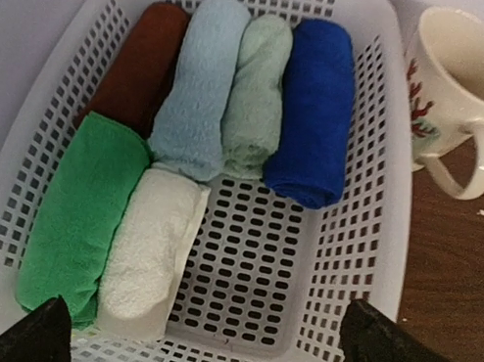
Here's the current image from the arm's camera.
If the mug slid straight away from the gripper, which way would it move across this image, left or right? -> Right.
Which way should the wrist camera pan, right or left, to push the mug out of the image soonest? -> Left.
